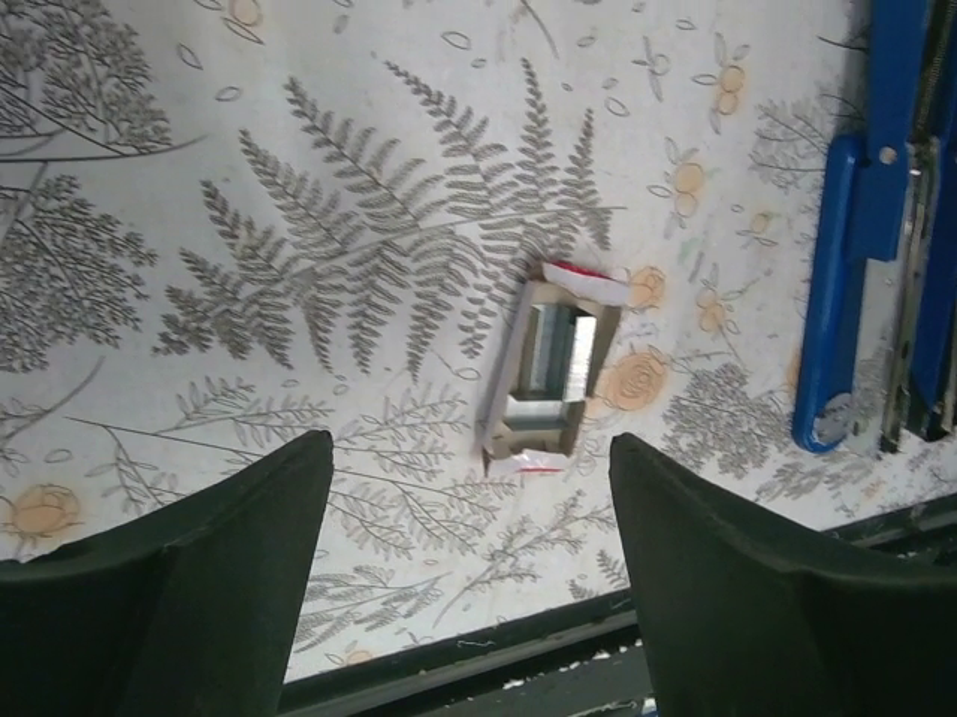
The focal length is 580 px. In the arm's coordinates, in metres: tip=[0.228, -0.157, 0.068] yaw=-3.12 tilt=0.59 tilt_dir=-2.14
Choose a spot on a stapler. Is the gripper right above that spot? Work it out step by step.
Stapler: pixel (878, 351)
Going straight down, the gripper lands at: (407, 354)
Error right in the picture ≈ 0.200 m
Error up in the picture ≈ -0.015 m
Picture right, in the arm's axes = (cos(yaw), sin(yaw)) = (cos(-3.12), sin(-3.12)) = (-1.000, -0.022)
Picture up, in the arm's axes = (-sin(yaw), cos(yaw)) = (0.022, -1.000)
Move = error right * picture right + error up * picture up = 0.200 * (-1.000, -0.022) + (-0.015) * (0.022, -1.000) = (-0.200, 0.011) m
Target = tip + move = (0.228, -0.157) + (-0.200, 0.011) = (0.028, -0.146) m
Distance to move = sqrt((-0.200)^2 + 0.011^2) = 0.200 m
Lined up (within 0.02 m)? 0.200 >= 0.02, so no
